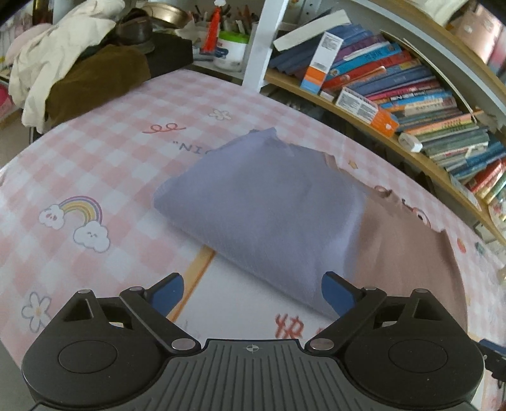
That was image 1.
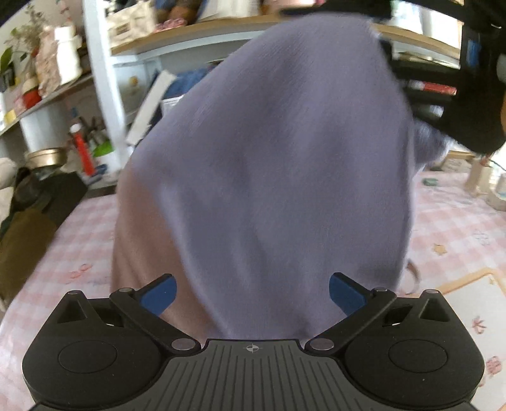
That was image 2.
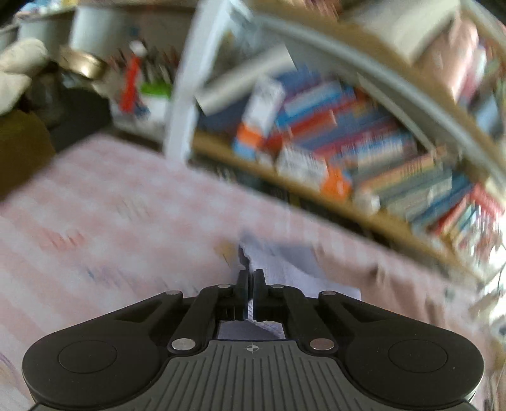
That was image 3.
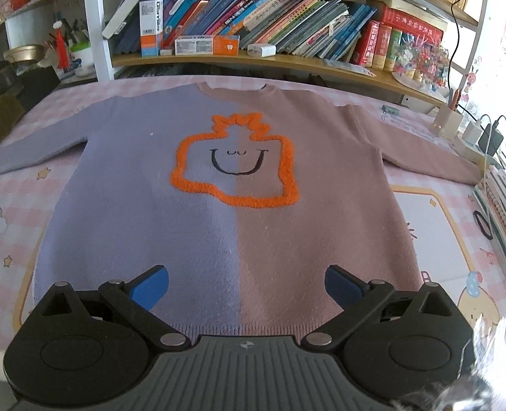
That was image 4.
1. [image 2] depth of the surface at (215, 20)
30.8cm
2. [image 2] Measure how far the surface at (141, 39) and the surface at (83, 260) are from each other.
42.7cm
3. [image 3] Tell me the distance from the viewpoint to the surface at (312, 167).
40.6cm
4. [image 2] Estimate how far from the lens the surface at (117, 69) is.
39.9cm
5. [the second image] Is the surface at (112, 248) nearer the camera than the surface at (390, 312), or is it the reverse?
the surface at (390, 312)
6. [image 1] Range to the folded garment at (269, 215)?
22.4cm
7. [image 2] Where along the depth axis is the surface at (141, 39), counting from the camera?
32.0cm
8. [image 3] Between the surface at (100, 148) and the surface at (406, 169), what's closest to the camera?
the surface at (100, 148)
